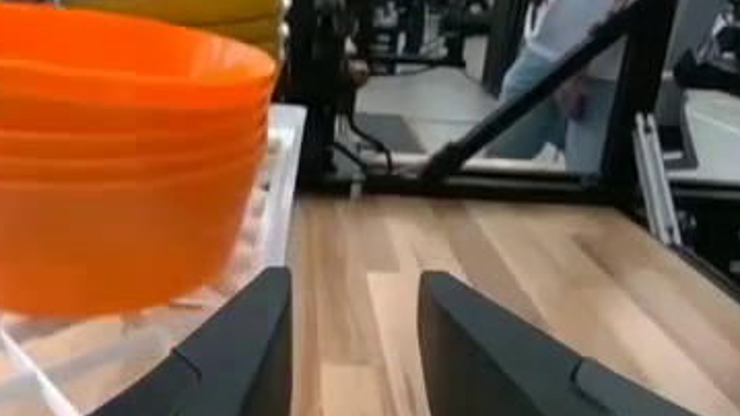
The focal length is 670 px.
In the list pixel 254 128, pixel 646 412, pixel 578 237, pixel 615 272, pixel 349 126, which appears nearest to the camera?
pixel 646 412

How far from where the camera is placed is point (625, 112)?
2.494 ft

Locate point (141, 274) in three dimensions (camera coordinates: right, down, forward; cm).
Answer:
(-6.3, 1.8, 17.8)

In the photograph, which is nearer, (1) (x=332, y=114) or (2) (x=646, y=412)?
(2) (x=646, y=412)

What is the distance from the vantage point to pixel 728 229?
826mm

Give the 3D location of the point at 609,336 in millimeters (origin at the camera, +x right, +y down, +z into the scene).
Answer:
(174, 94, 512)

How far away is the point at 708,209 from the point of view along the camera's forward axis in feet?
2.70

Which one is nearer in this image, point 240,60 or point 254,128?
point 254,128

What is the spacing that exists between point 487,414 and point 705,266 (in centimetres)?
65.5

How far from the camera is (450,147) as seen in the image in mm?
768

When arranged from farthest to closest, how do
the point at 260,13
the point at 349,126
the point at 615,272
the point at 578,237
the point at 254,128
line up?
the point at 349,126, the point at 578,237, the point at 615,272, the point at 260,13, the point at 254,128

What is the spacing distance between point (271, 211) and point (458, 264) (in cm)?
35.3

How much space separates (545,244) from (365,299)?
0.776 ft

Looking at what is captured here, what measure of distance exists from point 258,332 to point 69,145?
98mm

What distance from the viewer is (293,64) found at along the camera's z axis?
0.69m

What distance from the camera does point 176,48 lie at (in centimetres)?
24.8

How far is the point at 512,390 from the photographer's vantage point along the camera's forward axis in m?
0.07

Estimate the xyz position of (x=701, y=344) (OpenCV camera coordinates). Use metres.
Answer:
(0.241, 0.100, 0.515)

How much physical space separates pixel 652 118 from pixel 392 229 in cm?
32.0

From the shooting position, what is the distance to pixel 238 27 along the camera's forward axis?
0.31 m

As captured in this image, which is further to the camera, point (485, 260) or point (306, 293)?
point (485, 260)

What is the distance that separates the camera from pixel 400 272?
58.0 cm
